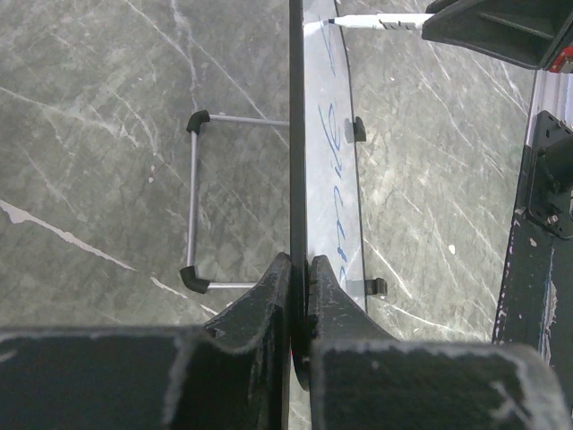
Query: Report the distance the marker lies ahead of the fingertips along the gripper's heading.
Result: 18.8 centimeters.
Query: How much do the fingers need to go left or right to get in line with the marker?
Result: 4.7 centimeters right.
